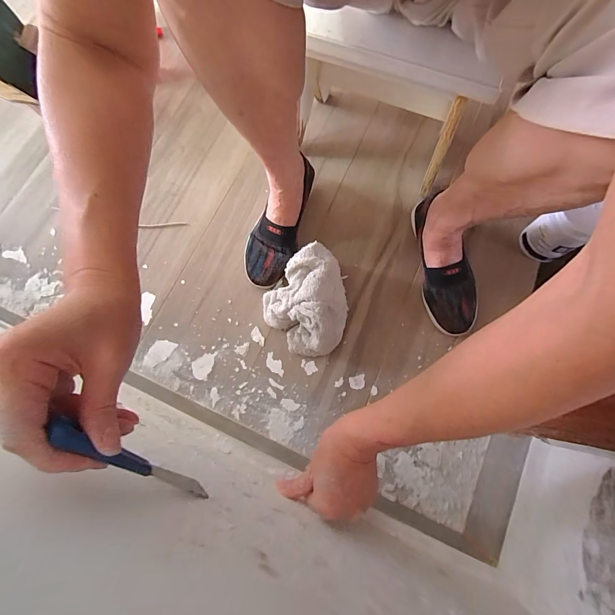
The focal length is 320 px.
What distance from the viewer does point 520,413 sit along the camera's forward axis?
0.19 m

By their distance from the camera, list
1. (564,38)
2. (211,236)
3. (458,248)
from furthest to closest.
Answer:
(211,236)
(458,248)
(564,38)

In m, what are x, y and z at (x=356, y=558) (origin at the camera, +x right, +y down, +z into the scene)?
(0.044, 0.226, 0.285)

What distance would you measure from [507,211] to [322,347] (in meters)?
0.31

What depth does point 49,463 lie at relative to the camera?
0.17m

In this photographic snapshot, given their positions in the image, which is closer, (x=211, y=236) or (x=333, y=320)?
(x=333, y=320)

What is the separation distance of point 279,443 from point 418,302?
1.119ft

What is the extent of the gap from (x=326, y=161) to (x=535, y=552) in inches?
27.14

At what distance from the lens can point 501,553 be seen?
383 millimetres

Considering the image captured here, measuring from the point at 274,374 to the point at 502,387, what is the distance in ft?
1.29

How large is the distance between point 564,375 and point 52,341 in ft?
0.93

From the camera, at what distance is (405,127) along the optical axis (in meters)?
0.68

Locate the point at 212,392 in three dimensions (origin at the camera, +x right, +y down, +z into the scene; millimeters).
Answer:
(-161, 144, 535)

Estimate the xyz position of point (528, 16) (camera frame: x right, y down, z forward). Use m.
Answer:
(0.139, -0.184, 0.200)

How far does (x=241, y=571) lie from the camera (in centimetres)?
20.9

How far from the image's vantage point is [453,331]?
53.3 cm

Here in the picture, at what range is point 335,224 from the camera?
0.62m

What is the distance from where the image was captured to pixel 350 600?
0.22 metres

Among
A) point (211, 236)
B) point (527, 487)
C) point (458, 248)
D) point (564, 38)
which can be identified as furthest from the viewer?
point (211, 236)

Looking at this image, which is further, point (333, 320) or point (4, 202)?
point (4, 202)

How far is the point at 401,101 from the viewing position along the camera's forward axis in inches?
22.15

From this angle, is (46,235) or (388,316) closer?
(388,316)

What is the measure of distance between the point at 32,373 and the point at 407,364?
1.621ft
